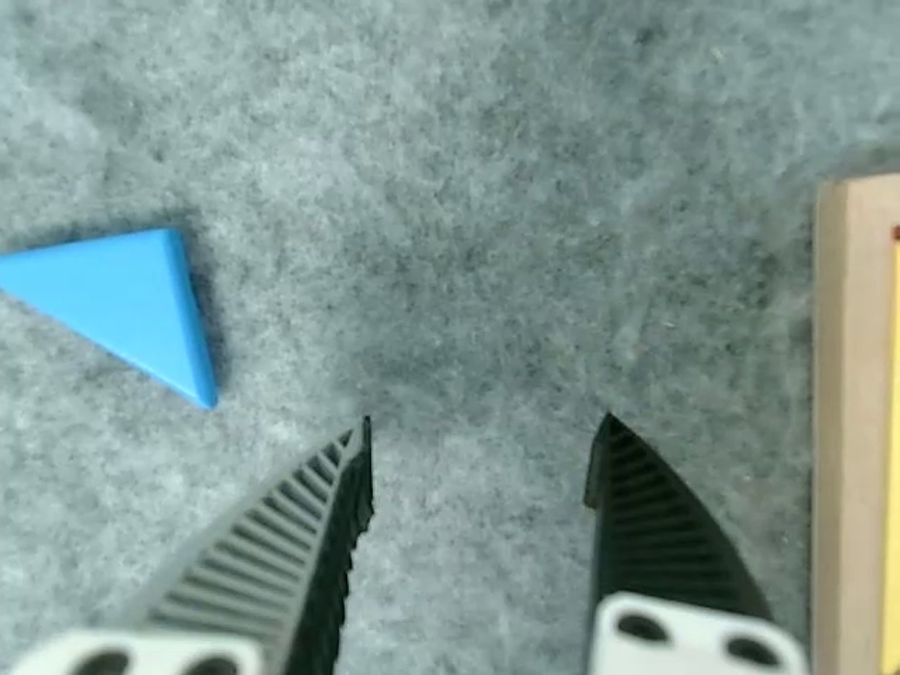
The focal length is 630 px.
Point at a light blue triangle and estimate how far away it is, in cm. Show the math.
Location: (128, 303)
Edges: (99, 344), (167, 227)
Size in pixels = sqrt((167 - 99)^2 + (344 - 227)^2) = 135 px
Physical size ≈ 2.4 cm
Distance from the camera = focal length * physical size / size in pixels = 630 * 2.4 / 135 = 11.2 cm
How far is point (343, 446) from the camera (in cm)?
11.5
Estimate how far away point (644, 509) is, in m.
0.096
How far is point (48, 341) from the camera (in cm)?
12.0
